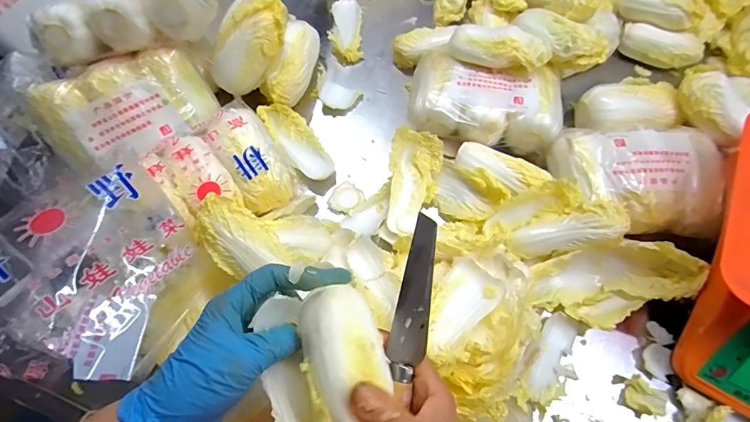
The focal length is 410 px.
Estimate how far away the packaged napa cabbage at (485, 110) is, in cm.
53.5
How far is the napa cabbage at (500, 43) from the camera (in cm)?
51.5
